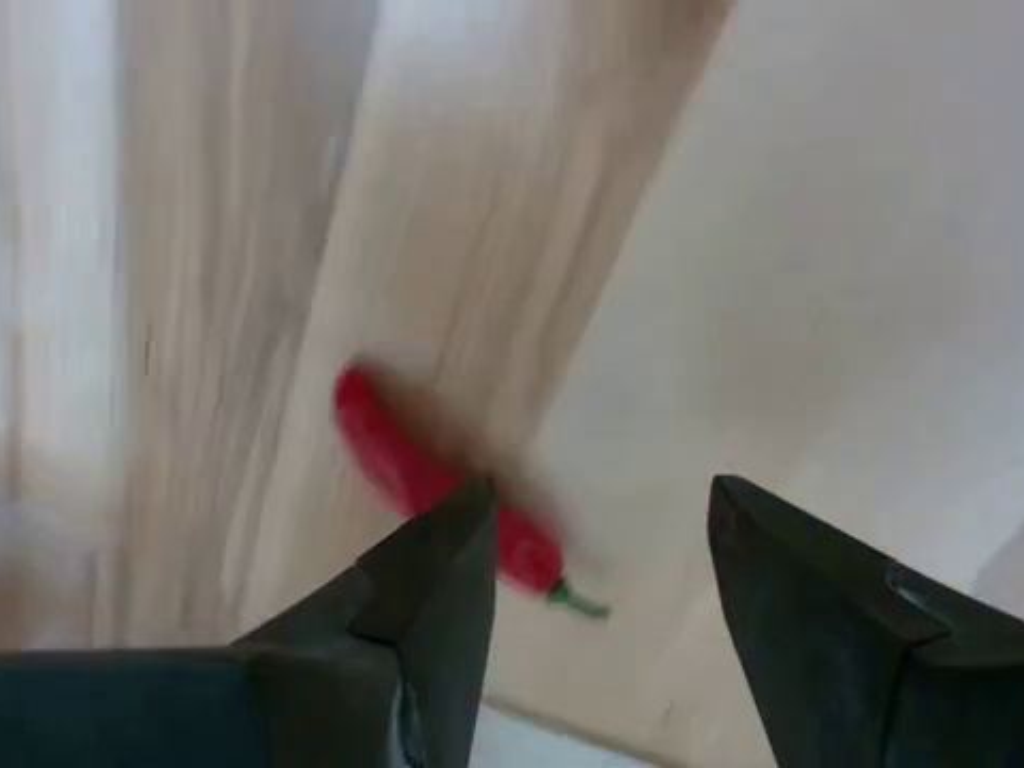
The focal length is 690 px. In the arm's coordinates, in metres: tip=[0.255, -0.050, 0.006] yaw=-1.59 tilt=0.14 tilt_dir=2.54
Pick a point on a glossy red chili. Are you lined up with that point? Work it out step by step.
Glossy red chili: pixel (421, 481)
Where the gripper would land: (603, 452)
Gap right in the image ≈ -0.032 m
Gap up in the image ≈ -0.003 m
Image right, in the arm's axes = (cos(yaw), sin(yaw)) = (cos(-1.59), sin(-1.59)) = (-0.019, -1.000)
Image up, in the arm's axes = (-sin(yaw), cos(yaw)) = (1.000, -0.019)
Move = gap right · image right + gap up · image up = -0.032 · (-0.019, -1.000) + (-0.003) · (1.000, -0.019) = (-0.002, 0.032) m
Target = tip + move = (0.255, -0.050) + (-0.002, 0.032) = (0.253, -0.018) m
Length of the move = √((-0.002)² + 0.032²) = 0.032 m
Lined up (within 0.02 m)? 0.032 ≥ 0.02, so no
